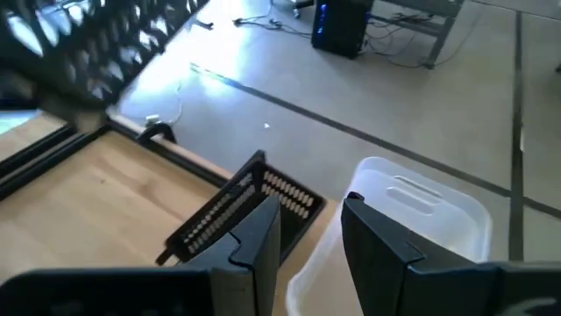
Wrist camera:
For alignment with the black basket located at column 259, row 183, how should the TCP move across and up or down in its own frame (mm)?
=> 48 left / 127 down
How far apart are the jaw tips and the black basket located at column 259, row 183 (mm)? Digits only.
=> 321
